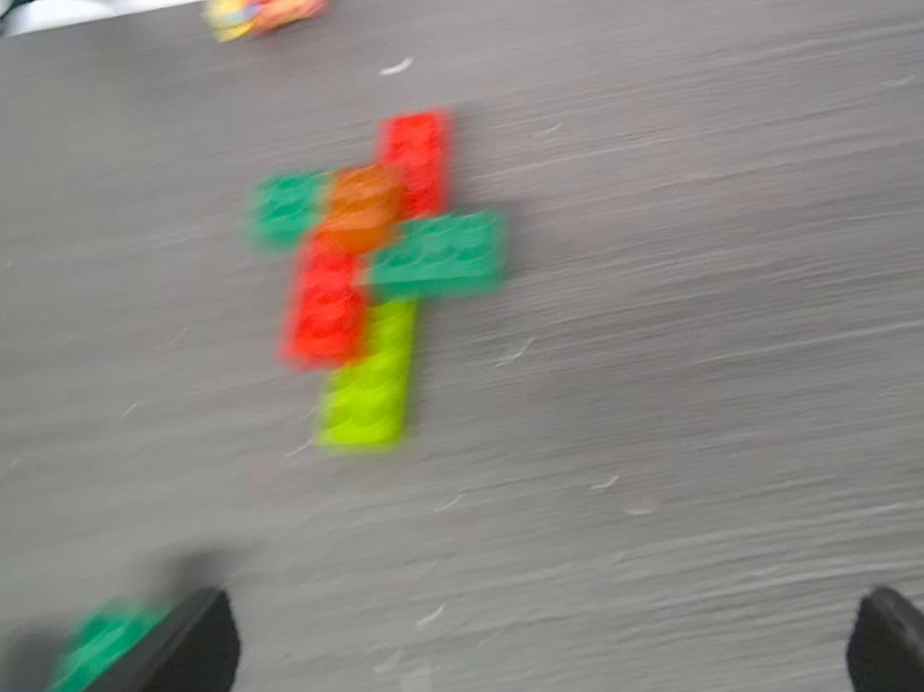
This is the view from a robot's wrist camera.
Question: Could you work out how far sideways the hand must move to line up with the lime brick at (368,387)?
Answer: 9 centimetres to the left

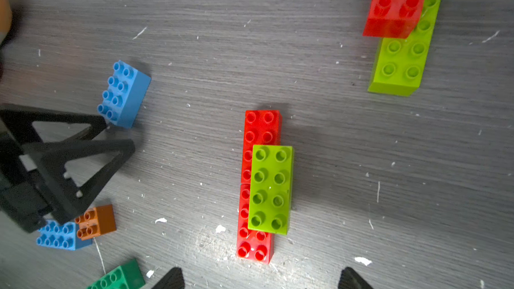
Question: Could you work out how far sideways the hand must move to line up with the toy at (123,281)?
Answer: 16 centimetres to the left

